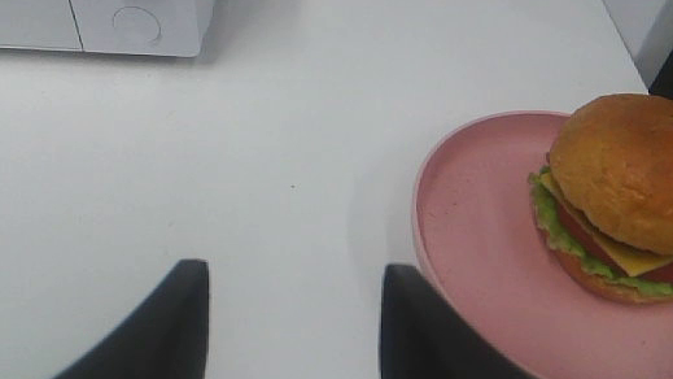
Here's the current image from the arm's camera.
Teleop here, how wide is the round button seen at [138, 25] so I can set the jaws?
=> About 3.4 cm across.
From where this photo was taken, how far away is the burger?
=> Approximately 34.2 cm.
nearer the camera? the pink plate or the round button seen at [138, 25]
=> The pink plate, by the look of it.
